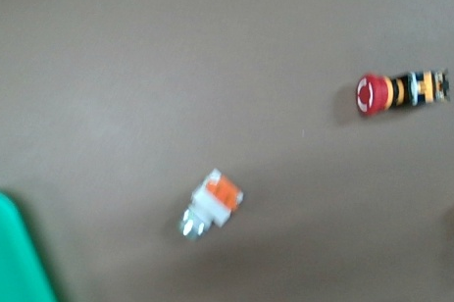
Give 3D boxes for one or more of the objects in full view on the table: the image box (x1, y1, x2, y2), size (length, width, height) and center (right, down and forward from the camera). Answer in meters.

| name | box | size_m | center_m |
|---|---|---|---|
| red emergency stop button | [357, 75, 389, 116] | [0.035, 0.017, 0.032] | [0.138, -0.053, 0.387] |

